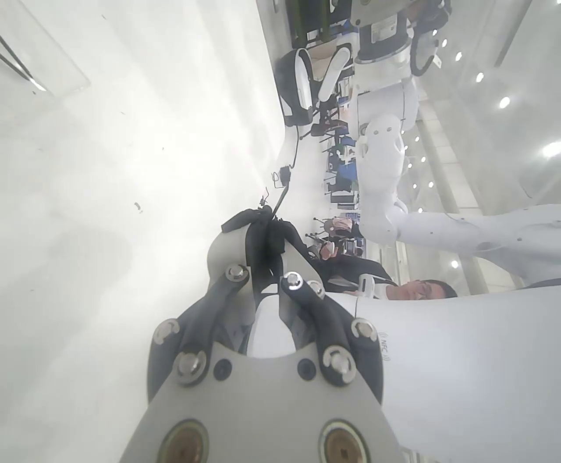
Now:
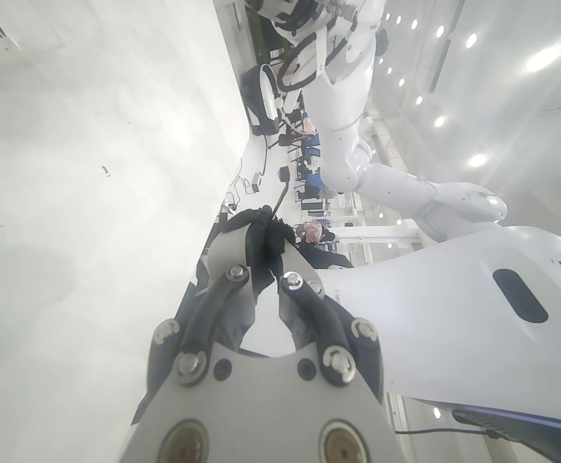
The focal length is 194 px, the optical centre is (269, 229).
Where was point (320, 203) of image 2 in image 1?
[351, 196]
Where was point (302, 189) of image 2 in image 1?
[332, 181]
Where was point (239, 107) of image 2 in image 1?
[274, 106]
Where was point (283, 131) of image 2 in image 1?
[316, 121]
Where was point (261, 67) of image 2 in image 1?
[297, 52]
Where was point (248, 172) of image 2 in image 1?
[278, 165]
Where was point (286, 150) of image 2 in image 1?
[318, 140]
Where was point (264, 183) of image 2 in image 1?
[293, 177]
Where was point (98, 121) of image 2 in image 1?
[128, 152]
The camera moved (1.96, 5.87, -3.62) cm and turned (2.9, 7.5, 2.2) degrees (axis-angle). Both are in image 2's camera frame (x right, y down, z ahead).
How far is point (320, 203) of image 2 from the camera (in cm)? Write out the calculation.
Match in image 1: (351, 196)
Lens distortion: small
With the camera's turn undone = (351, 196) rotated by (-2.9, -7.5, -2.2) degrees = (321, 205)
Disparity in y = 205 - 203 = 2 px, too small to triangulate
Depth by eye ≈ 603.6 cm
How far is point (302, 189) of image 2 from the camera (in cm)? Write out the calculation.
Match in image 1: (332, 181)
Lens distortion: small
With the camera's turn undone = (332, 181) rotated by (-2.9, -7.5, -2.2) degrees = (303, 191)
Disparity in y = 191 - 189 = 2 px, too small to triangulate
Depth by eye ≈ 590.3 cm
